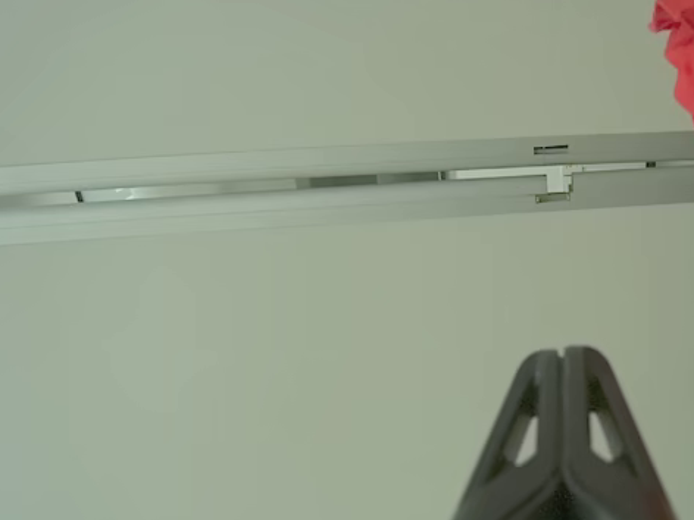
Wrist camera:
Tell me the distance from the viewpoint to the point at [65, 24].
=> 58.5 centimetres
Depth to the point at [127, 266], please.
=> 63.2 centimetres
Looking at this photo, what's the depth of the point at [47, 90]?
=> 60.3 centimetres
